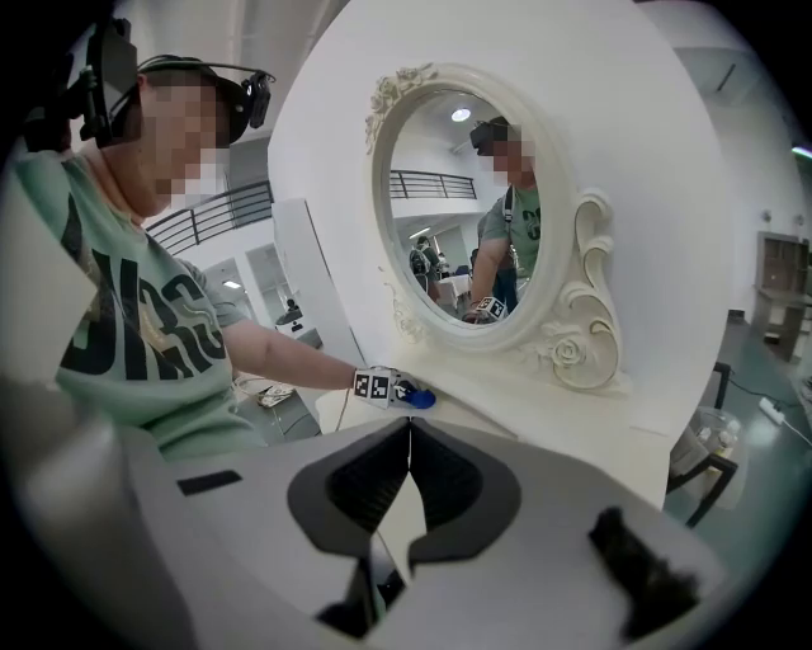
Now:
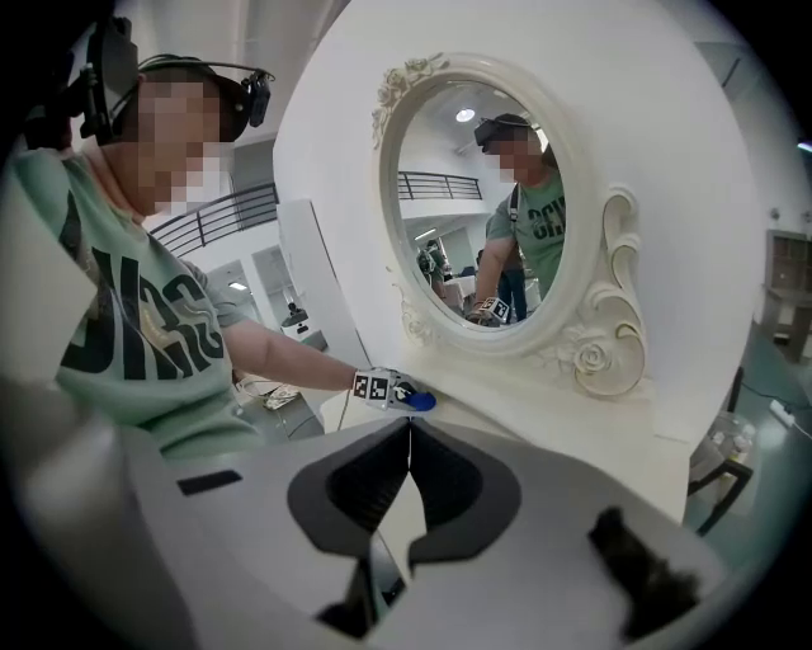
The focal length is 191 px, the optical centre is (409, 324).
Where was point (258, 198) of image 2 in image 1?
[252, 196]
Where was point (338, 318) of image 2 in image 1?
[332, 316]
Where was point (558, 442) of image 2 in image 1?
[537, 431]
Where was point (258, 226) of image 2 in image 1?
[252, 224]
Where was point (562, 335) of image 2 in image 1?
[540, 331]
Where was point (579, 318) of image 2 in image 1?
[555, 315]
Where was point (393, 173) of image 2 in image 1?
[385, 177]
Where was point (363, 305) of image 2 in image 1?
[357, 303]
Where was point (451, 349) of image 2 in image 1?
[439, 345]
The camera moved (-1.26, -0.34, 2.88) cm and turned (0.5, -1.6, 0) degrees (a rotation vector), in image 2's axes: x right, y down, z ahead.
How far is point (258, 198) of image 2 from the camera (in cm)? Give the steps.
Match in image 1: (252, 196)
Lens distortion: too large to triangulate
Estimated depth ≈ 263.1 cm
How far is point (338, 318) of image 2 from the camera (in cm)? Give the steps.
Match in image 1: (332, 316)
Lens distortion: small
Corrected for the turn = (332, 316) rotated by (-0.5, 1.6, 0) degrees = (338, 318)
Shift in x = 338 − 338 = 0 px, too small to triangulate
Estimated depth ≈ 144.2 cm
